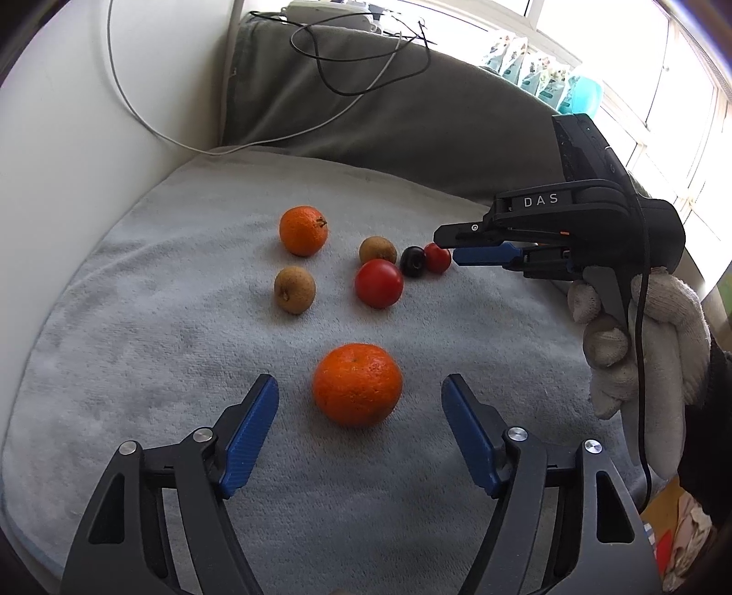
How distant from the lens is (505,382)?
16.2cm

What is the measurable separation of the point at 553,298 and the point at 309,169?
1.029 feet

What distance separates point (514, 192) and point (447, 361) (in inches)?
4.25

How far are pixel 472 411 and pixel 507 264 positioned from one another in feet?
0.50

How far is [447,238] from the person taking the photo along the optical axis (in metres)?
0.20

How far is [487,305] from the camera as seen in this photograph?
0.21 m

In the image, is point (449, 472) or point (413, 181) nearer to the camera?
point (449, 472)

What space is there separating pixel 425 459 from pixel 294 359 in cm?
8.4

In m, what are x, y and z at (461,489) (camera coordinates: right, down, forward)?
(0.049, 0.091, 0.110)

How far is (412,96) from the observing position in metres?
0.29

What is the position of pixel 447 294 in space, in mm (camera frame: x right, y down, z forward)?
(67, -8, 211)

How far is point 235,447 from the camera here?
69 millimetres

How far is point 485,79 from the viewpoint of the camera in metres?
0.26

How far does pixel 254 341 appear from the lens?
0.14 m

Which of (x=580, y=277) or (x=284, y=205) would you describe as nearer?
(x=580, y=277)

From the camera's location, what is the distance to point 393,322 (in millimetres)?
180

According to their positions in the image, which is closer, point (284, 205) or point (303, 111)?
point (284, 205)

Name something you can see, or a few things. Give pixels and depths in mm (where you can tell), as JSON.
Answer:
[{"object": "small red tomato", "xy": [438, 257], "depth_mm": 217}, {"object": "grey towel", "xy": [160, 330], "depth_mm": 131}, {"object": "dark plum", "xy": [413, 261], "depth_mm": 210}, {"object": "white wall", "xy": [69, 151]}, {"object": "big red tomato", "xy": [379, 283], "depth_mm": 175}, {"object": "grey cushion", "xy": [412, 115], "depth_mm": 307}]
